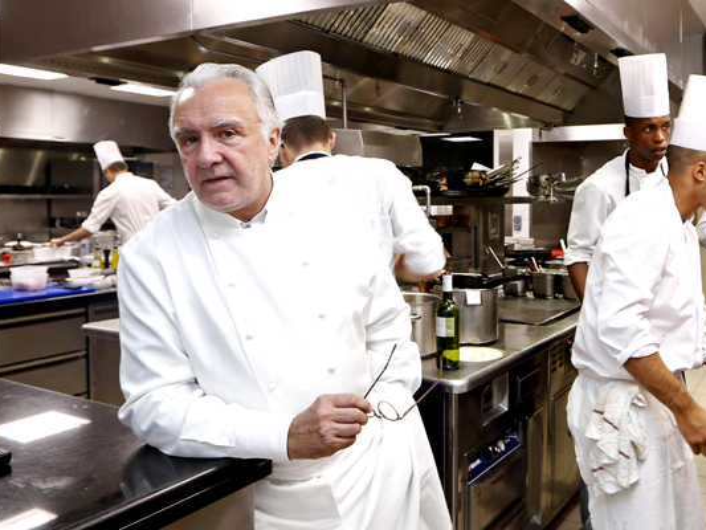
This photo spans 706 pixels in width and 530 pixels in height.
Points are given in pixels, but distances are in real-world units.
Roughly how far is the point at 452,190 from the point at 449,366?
163 centimetres

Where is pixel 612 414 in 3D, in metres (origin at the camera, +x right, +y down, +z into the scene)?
(0.78, 0.45, 2.08)

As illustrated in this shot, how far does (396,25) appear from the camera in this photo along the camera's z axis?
3.37 m

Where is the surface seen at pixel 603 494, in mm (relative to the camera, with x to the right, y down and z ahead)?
(791, 726, 2171)

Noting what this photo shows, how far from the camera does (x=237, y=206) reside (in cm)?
148

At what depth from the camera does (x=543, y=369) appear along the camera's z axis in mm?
2976

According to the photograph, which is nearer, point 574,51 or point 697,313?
point 697,313

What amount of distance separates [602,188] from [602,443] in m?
1.52

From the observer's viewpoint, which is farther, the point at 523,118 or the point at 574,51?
the point at 523,118

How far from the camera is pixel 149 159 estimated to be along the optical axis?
983 cm

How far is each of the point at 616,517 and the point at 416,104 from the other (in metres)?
3.75

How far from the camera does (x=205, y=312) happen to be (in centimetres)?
146

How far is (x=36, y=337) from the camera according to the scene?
4.35 metres

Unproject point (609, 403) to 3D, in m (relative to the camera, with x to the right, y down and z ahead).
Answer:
(0.79, 0.42, 2.10)

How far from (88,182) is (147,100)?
1308mm

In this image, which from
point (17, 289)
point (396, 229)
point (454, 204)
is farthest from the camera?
point (17, 289)

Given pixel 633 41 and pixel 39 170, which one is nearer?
pixel 633 41

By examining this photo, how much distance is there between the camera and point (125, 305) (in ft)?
4.82

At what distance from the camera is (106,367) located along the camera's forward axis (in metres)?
3.40

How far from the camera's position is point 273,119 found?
5.27 ft

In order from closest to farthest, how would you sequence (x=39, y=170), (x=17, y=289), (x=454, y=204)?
(x=454, y=204), (x=17, y=289), (x=39, y=170)

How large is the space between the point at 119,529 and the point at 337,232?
0.82 m

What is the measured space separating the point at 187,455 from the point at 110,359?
217 centimetres
